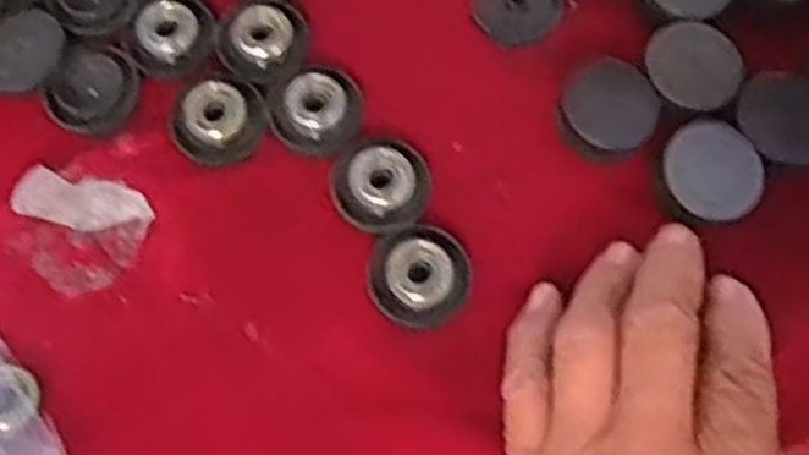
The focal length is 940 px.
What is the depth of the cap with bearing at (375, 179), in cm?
32.0
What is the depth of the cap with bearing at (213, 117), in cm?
32.6
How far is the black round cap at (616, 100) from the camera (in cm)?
32.9
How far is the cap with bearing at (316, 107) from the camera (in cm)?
33.0
